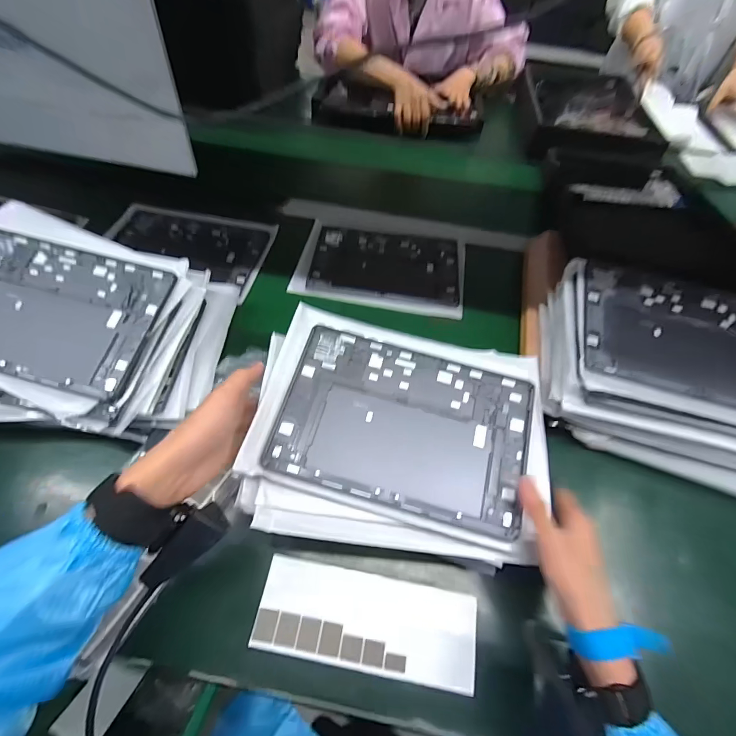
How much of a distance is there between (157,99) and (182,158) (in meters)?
0.081

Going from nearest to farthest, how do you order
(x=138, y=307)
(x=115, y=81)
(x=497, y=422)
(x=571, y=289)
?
(x=497, y=422), (x=138, y=307), (x=571, y=289), (x=115, y=81)

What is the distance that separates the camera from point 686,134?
102.5 centimetres

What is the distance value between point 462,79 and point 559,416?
928mm

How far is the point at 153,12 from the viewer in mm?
493

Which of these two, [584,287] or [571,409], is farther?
[584,287]

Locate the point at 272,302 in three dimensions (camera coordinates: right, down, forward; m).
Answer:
(-0.151, -0.104, 0.596)

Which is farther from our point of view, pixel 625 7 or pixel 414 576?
pixel 625 7

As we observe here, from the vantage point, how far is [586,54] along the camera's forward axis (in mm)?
1812

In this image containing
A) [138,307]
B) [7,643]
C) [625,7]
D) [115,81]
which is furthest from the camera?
[625,7]

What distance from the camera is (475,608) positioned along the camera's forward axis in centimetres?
39.4

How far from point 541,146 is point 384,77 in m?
0.388

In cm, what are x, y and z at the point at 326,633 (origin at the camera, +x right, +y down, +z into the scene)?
(-4.2, 26.5, 37.7)

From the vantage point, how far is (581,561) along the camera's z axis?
0.329 m

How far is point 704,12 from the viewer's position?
3.332 ft

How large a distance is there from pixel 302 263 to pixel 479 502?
47.8cm

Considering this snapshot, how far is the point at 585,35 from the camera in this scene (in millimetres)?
1793

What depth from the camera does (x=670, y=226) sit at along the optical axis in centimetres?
71.1

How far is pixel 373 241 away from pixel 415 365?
0.371 meters

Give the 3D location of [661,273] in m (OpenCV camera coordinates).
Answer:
(0.580, -0.186, 0.747)

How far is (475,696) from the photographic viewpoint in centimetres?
35.5

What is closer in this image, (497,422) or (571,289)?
(497,422)

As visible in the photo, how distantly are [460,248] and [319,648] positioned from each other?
2.096 ft
